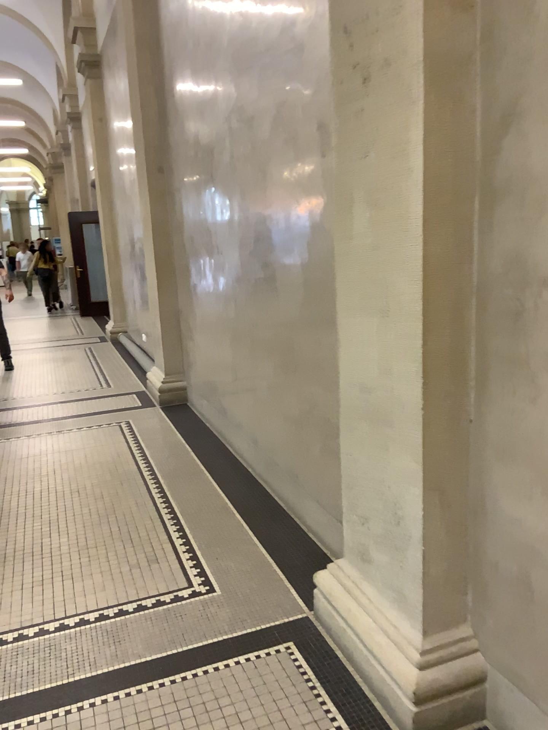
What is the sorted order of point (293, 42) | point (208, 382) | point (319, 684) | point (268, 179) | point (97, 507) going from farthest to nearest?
point (208, 382) > point (97, 507) > point (268, 179) > point (293, 42) > point (319, 684)

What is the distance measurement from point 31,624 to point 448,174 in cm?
234

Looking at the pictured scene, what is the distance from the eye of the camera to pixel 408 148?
1.66m

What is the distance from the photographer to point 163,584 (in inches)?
109

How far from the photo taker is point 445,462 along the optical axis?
1.83 meters

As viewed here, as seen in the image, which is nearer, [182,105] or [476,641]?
[476,641]

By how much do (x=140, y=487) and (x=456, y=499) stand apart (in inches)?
97.4

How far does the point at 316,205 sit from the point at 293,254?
35 centimetres

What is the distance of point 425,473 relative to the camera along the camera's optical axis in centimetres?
182

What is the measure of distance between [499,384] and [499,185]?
0.54m

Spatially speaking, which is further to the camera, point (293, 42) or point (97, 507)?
point (97, 507)

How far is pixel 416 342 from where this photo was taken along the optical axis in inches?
68.6

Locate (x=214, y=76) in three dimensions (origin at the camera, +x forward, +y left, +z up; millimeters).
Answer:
(3846, 385, 1805)

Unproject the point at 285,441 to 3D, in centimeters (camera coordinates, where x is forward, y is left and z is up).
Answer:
(338, -6, -44)

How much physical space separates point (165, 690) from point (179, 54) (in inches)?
163

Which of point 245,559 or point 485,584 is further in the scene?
point 245,559

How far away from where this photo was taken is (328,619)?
7.75 feet

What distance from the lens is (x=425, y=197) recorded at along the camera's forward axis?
1.65 meters

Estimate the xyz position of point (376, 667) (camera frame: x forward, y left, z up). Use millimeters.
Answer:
(2025, -338, -1012)

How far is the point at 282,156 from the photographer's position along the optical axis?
9.69 feet

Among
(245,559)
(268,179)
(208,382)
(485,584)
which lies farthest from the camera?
(208,382)

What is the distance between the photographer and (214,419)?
16.0 ft

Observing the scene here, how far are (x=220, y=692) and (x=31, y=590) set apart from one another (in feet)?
3.76
